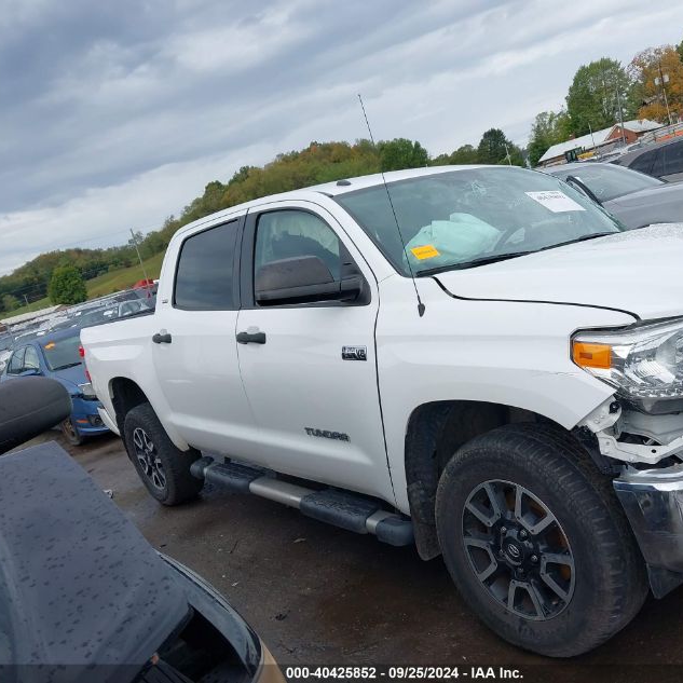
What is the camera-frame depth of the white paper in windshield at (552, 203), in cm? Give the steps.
Edge pixels: (525, 193), (585, 209)
Real size parallel to the image plane: about 32.1 cm
Size in the image = sqrt((585 - 525)^2 + (209 - 193)^2) = 62 px
Focal length: about 790 px
Depth = focal length * real size / size in the image = 790 * 32.1 / 62 = 409.0 cm
